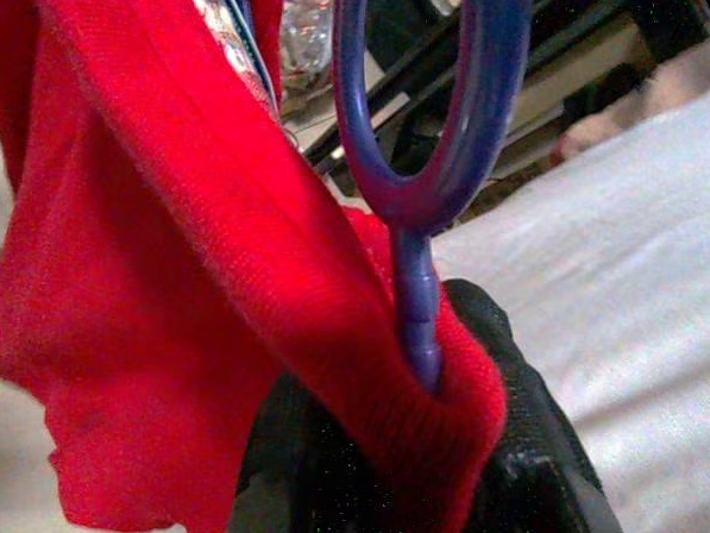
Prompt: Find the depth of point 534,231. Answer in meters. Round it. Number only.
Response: 0.31

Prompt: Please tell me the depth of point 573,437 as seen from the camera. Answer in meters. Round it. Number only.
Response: 0.06

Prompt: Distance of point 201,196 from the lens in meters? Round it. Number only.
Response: 0.06

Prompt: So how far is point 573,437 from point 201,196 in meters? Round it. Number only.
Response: 0.06

